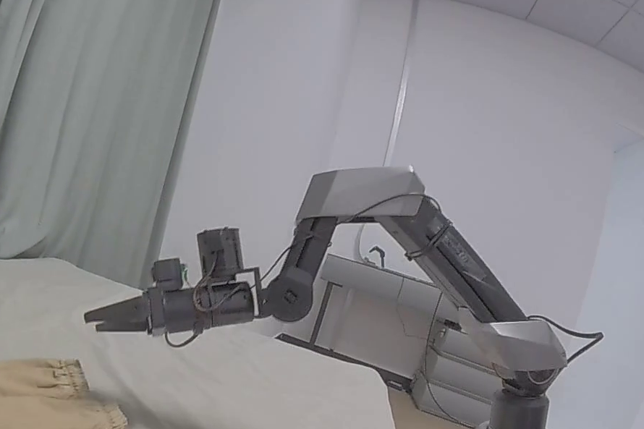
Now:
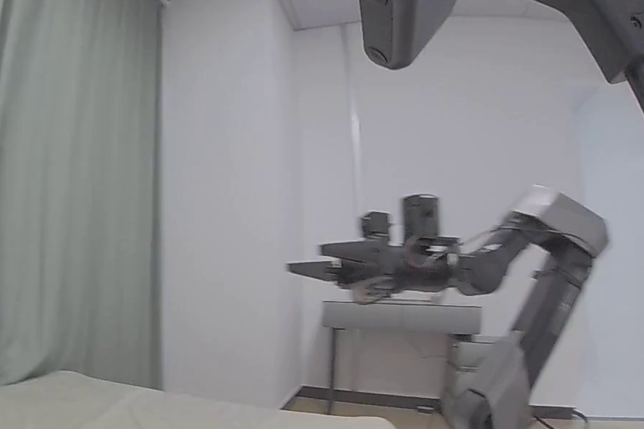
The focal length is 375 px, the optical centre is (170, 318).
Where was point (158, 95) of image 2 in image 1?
[212, 6]
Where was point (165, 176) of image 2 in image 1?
[201, 89]
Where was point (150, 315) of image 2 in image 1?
[153, 224]
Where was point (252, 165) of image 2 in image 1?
[294, 99]
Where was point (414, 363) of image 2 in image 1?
[396, 338]
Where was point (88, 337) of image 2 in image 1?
[88, 230]
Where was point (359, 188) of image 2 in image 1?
[389, 154]
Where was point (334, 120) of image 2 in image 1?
[382, 82]
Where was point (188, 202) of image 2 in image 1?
[218, 120]
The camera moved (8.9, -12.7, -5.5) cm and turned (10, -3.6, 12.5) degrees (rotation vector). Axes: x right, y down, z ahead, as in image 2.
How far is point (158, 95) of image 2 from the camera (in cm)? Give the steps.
In image 1: (212, 6)
Lens distortion: too large to triangulate
Depth by eye ≈ 231.0 cm
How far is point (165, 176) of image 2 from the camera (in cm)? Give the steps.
In image 1: (201, 89)
Lens distortion: too large to triangulate
Depth by eye ≈ 233.5 cm
